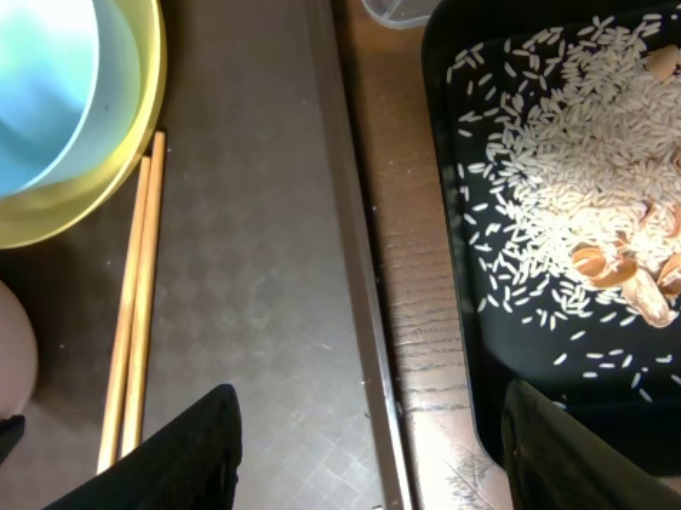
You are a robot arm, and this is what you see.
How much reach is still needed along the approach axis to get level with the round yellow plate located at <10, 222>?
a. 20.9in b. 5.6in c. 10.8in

b

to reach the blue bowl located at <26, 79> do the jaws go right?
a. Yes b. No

b

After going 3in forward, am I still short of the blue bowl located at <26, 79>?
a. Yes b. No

a

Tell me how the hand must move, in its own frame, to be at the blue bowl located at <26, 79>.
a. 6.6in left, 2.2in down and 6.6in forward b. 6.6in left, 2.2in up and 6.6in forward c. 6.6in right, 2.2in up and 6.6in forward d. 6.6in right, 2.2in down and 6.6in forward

b

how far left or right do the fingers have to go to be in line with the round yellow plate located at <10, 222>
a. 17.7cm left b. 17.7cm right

a

